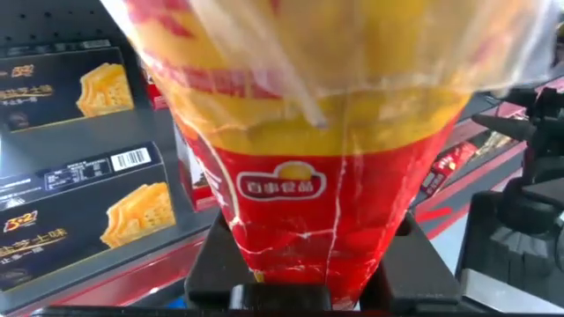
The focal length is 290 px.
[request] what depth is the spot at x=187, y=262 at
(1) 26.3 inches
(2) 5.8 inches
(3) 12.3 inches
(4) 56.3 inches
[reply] (3) 12.3 inches
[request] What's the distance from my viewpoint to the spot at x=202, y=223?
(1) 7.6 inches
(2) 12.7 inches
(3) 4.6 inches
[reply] (2) 12.7 inches
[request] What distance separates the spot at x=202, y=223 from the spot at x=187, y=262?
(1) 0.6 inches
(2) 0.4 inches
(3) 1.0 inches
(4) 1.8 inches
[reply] (4) 1.8 inches
